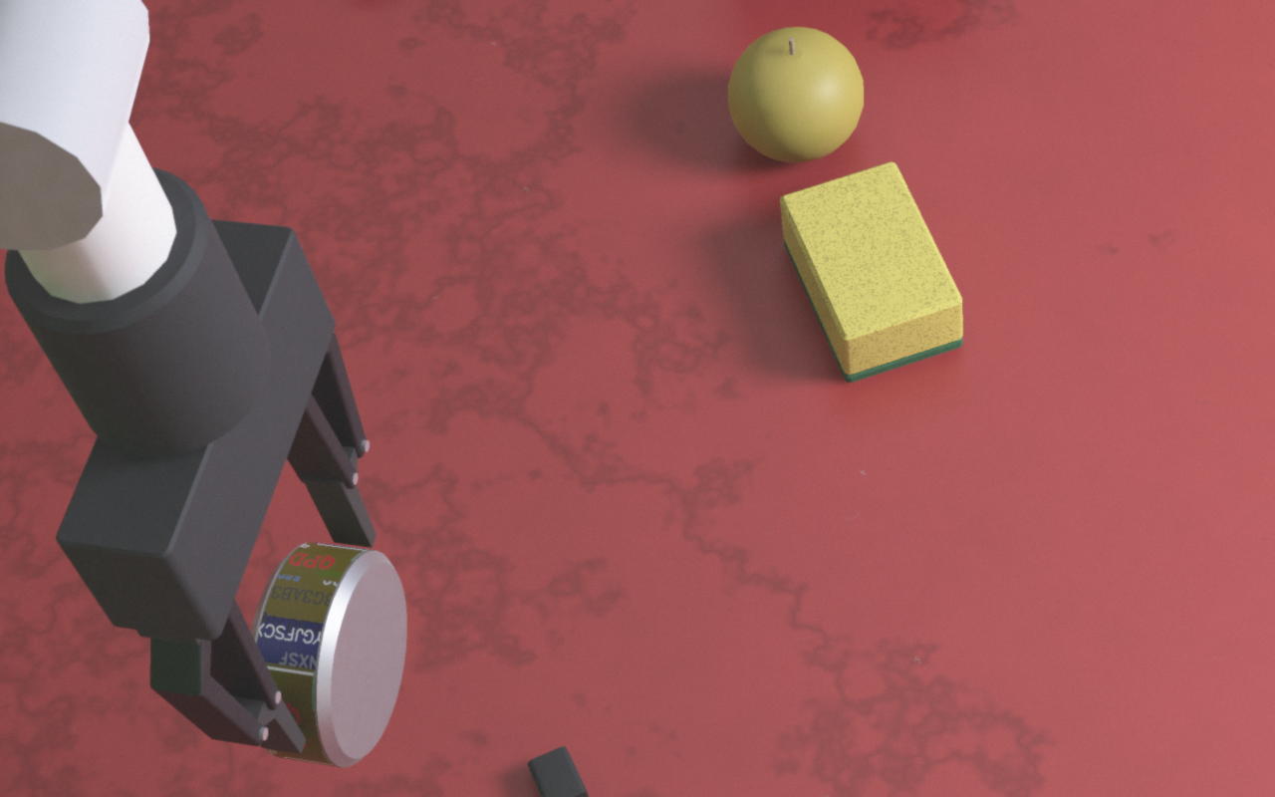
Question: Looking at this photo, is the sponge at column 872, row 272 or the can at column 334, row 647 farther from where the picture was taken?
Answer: The sponge.

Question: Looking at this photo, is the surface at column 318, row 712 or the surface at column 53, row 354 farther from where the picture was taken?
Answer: The surface at column 318, row 712.

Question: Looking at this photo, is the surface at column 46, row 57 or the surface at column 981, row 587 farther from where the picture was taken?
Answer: The surface at column 981, row 587.

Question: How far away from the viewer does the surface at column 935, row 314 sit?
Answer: 126 cm.

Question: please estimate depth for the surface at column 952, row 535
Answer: 123 cm.

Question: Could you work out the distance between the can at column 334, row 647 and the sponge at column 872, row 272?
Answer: 37 cm.

